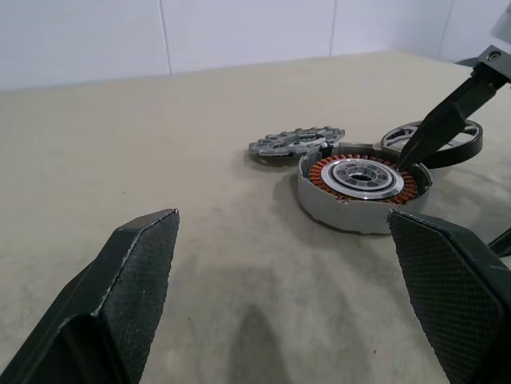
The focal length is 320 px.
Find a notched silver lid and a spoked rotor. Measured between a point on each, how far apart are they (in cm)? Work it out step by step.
Notched silver lid: at (295, 142), depth ~ 27.3 cm
Spoked rotor: at (472, 143), depth ~ 22.6 cm
Offset across the image ~ 12.3 cm
Depth offset = 27.3 - 22.6 = 4.7 cm
Distance = sqrt(offset across the image**2 + depth offset**2) = sqrt(12.3**2 + 4.7**2) = 13.2 cm
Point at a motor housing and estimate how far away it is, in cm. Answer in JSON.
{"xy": [364, 188], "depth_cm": 20.9}
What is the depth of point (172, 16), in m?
0.547
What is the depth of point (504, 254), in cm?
17.1
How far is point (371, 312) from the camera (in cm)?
14.5
